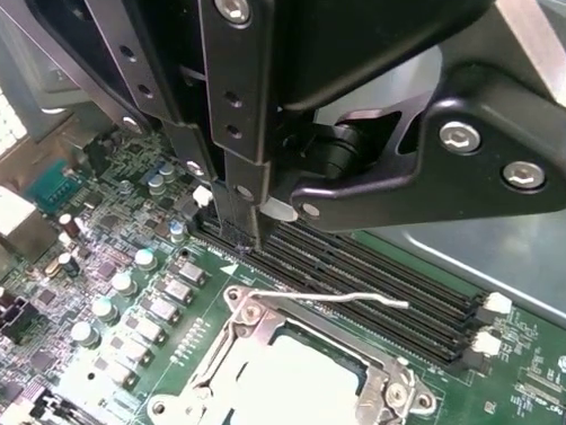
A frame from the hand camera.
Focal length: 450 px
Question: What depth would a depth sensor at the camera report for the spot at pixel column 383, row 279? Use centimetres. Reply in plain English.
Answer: Around 21 cm.

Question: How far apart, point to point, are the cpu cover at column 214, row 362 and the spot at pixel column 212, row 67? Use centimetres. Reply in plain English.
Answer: About 14 cm.

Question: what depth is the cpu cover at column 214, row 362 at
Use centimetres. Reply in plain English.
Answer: It's 19 cm away.

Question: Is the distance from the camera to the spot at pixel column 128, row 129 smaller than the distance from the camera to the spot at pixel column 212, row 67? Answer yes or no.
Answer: No

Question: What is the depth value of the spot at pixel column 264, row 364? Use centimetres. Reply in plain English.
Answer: The spot at pixel column 264, row 364 sits about 19 cm away.

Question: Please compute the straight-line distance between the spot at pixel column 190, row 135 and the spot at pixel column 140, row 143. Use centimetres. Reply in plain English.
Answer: Straight line: 16 cm.

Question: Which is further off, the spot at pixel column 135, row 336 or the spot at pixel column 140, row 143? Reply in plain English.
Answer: I'd go with the spot at pixel column 140, row 143.

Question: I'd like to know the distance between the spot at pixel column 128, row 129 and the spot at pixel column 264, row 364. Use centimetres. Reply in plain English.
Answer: Straight line: 11 cm.

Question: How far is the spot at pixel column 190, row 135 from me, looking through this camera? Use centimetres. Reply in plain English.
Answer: Its depth is about 11 cm.

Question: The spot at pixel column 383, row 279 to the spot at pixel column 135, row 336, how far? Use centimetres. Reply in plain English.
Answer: I'd say 11 cm.

